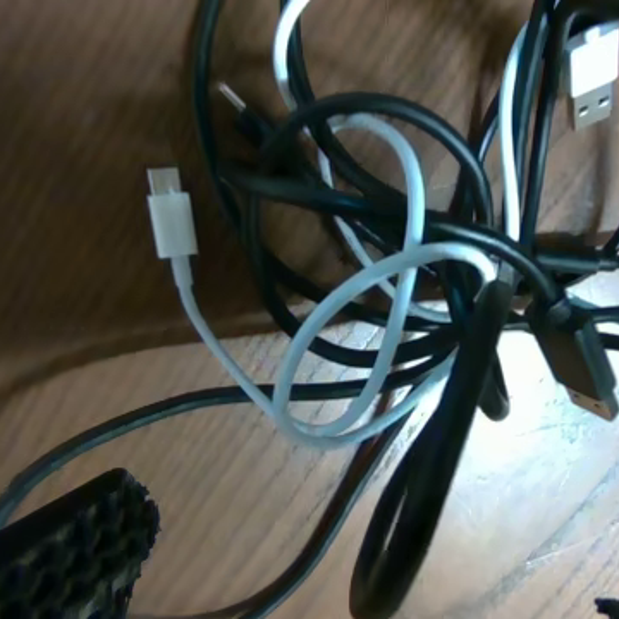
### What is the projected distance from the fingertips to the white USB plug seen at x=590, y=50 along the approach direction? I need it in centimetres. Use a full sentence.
The approach depth from the fingertips to the white USB plug seen at x=590, y=50 is about 9.0 cm.

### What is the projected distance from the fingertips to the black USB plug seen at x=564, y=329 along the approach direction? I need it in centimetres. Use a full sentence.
The approach depth from the fingertips to the black USB plug seen at x=564, y=329 is about 3.5 cm.

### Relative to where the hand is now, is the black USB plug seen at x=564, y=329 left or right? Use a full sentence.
Relative to the end effector, the black USB plug seen at x=564, y=329 falls on the right.

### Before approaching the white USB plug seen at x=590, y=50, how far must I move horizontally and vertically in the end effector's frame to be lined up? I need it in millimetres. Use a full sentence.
Aligning the claw with the white USB plug seen at x=590, y=50 in the tool frame takes 53 mm right and 69 mm up.

